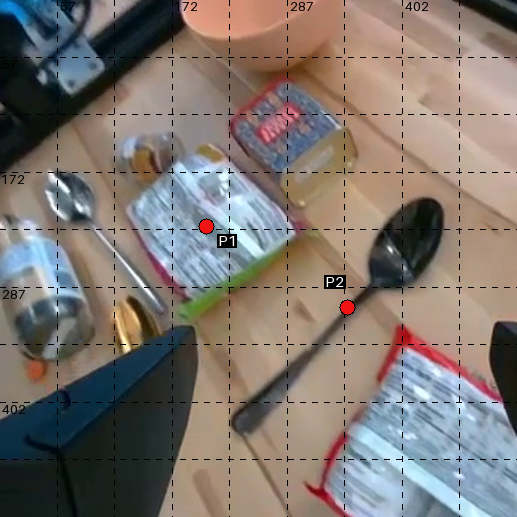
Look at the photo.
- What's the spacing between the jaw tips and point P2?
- Around 0.23 m to point P2.
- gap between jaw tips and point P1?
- About 0.28 m straight-line.
